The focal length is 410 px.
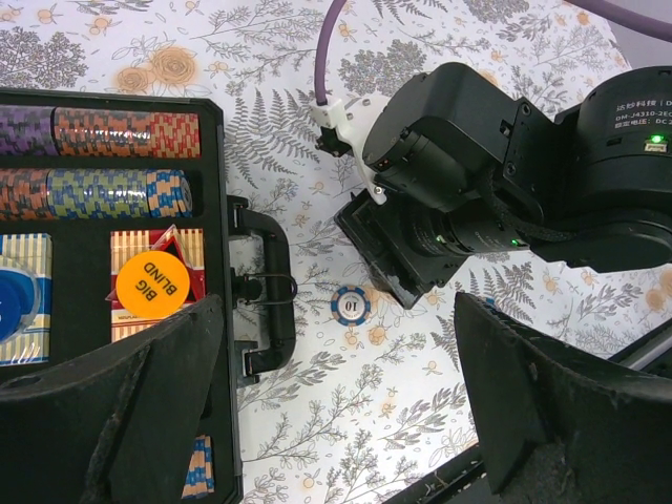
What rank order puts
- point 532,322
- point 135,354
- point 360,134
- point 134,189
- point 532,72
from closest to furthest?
point 135,354 → point 360,134 → point 134,189 → point 532,322 → point 532,72

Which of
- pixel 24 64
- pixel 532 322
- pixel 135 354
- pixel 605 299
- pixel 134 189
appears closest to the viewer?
pixel 135 354

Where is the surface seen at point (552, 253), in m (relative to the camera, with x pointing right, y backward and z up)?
(0.106, -0.206, 0.000)

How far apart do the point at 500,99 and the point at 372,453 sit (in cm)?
32.1

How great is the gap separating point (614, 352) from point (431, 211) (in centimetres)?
36.6

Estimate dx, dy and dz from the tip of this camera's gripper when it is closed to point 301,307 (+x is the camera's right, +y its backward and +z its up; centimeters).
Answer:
(-3.6, -24.4, -3.2)

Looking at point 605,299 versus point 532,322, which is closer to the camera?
point 532,322

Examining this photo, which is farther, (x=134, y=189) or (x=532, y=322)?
(x=532, y=322)

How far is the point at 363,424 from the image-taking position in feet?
1.261

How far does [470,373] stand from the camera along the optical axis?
130 mm

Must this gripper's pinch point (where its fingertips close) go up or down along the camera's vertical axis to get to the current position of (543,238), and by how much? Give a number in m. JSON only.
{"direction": "up", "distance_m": 0.027}

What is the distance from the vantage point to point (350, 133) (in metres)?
0.287

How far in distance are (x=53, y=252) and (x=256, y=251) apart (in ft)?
0.527

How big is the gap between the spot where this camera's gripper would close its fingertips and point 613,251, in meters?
0.126

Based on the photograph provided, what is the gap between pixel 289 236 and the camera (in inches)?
15.93

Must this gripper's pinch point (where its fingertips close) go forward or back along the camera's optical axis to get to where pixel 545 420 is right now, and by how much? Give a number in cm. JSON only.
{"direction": "back", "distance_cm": 6.6}

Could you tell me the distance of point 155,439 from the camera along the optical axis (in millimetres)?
96

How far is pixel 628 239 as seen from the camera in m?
0.167

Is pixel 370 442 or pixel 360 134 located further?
pixel 370 442

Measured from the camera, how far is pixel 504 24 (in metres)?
0.553

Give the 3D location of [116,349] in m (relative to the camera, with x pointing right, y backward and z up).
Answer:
(-0.053, -0.095, -0.022)

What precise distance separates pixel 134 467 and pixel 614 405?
0.092 meters

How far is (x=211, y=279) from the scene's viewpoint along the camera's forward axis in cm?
32.3

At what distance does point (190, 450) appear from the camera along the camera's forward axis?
0.119 meters

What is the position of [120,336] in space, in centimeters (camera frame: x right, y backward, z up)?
(-15.8, -29.0, -5.9)

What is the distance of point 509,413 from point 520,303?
0.394 m

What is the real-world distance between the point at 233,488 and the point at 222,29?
0.434 m
